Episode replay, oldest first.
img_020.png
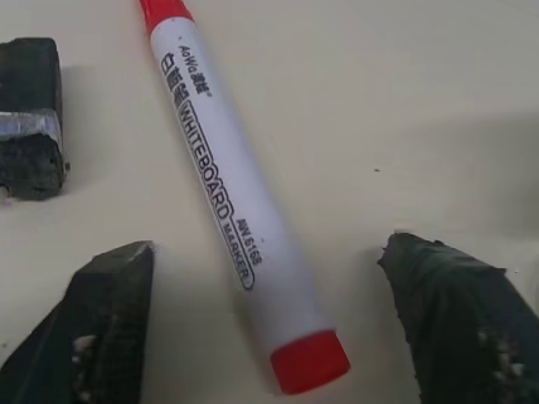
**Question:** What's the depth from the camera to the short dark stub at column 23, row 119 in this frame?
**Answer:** 103 millimetres

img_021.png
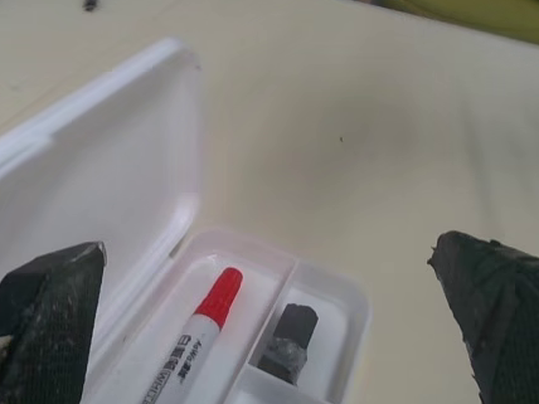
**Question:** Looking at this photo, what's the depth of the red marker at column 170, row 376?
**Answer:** 190 millimetres

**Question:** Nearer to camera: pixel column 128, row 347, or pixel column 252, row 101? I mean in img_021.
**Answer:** Pixel column 128, row 347

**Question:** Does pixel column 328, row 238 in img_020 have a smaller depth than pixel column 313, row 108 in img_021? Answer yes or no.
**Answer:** Yes

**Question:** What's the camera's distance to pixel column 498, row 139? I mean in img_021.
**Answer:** 401 millimetres

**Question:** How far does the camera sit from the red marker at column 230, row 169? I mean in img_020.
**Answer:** 112 millimetres

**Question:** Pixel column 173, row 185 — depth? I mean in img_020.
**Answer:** 120 millimetres

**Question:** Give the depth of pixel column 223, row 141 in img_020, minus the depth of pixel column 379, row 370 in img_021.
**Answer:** -102 millimetres

